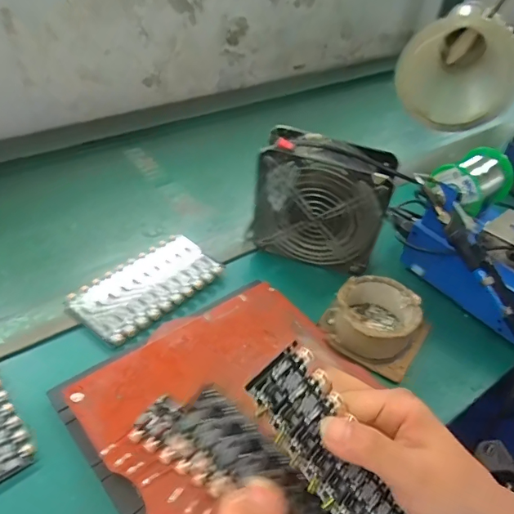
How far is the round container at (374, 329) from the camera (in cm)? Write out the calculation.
Endpoints: (334, 298), (421, 347)
True span ≈ 11.0 cm
Span in the image = √((421 − 334)² + (347 − 298)²) = 100 px
Focal length ≈ 450 px
Depth = focal length × true span / span in the image = 450 × 11.0 / 100 = 49.5 cm
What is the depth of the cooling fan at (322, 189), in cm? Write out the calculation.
Endpoints: (256, 171), (388, 205)
True span ≈ 16.3 cm
Span in the image = √((388 − 256)² + (205 − 171)²) = 136 px
Depth = focal length × true span / span in the image = 450 × 16.3 / 136 = 53.9 cm
